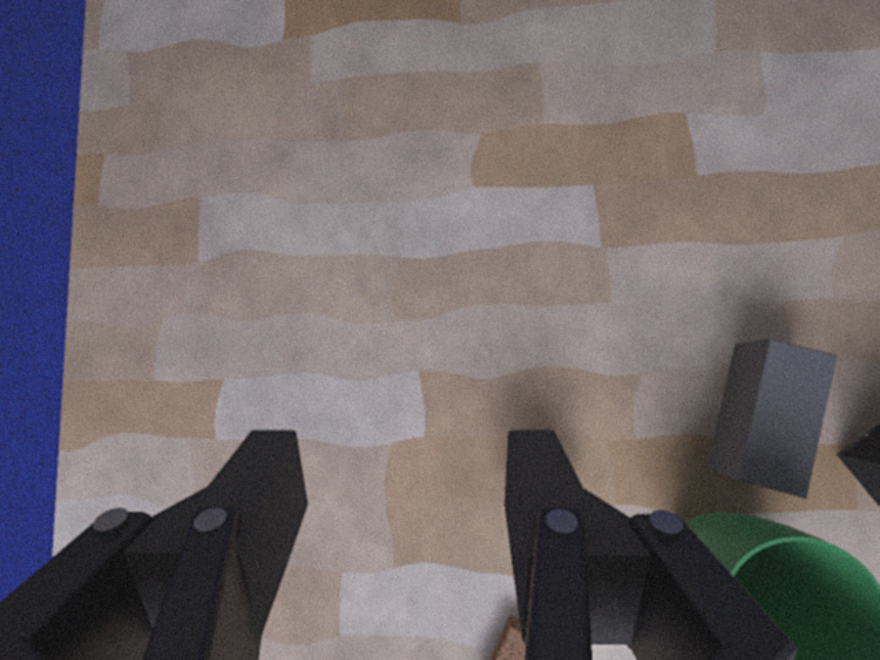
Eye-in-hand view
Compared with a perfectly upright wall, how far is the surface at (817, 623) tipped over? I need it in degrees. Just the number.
6
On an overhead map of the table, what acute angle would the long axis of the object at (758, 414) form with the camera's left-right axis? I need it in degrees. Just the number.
75
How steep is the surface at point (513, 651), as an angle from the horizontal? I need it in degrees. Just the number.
0
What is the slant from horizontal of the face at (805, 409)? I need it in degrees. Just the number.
0
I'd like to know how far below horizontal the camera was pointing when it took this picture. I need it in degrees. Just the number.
82
